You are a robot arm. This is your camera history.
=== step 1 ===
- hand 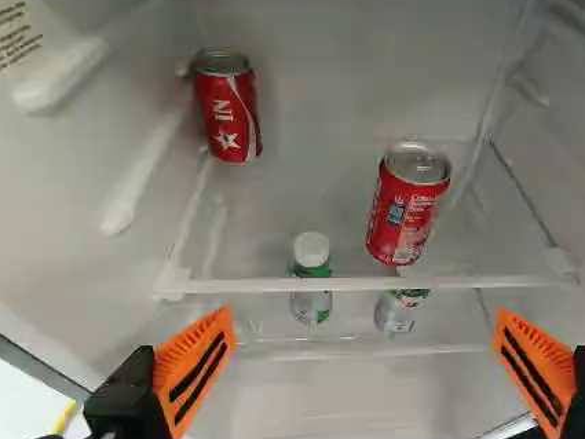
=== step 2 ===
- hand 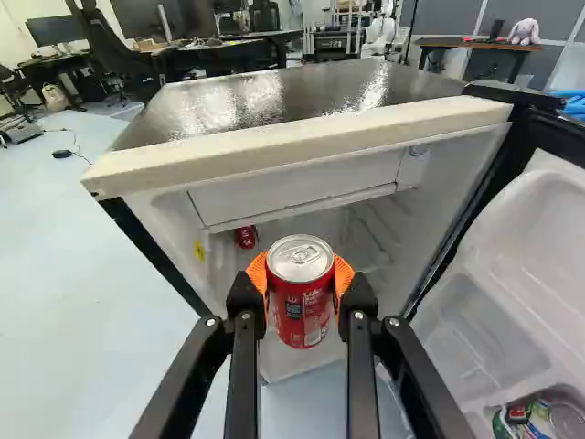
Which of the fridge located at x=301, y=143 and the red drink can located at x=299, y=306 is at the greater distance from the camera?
the fridge
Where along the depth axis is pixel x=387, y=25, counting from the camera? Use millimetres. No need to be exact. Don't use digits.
two thousand one hundred thirteen millimetres
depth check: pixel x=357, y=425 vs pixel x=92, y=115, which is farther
pixel x=92, y=115
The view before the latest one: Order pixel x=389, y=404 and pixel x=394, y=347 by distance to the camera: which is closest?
pixel x=394, y=347
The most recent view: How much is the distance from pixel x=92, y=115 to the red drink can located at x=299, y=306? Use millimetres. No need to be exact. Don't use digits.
four thousand nine hundred ninety-eight millimetres
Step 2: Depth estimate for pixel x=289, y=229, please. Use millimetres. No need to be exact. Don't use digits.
seven hundred fifty-two millimetres
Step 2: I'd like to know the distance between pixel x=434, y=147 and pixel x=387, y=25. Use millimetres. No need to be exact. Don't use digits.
two thousand six hundred seventy millimetres
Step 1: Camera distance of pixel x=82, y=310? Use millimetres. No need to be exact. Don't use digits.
two hundred fifteen millimetres
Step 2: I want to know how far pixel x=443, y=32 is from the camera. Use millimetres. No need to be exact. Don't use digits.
two thousand three hundred twenty-eight millimetres
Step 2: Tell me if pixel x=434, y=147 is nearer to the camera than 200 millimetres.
nope
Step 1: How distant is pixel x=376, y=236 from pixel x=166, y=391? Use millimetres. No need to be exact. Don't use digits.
two hundred five millimetres
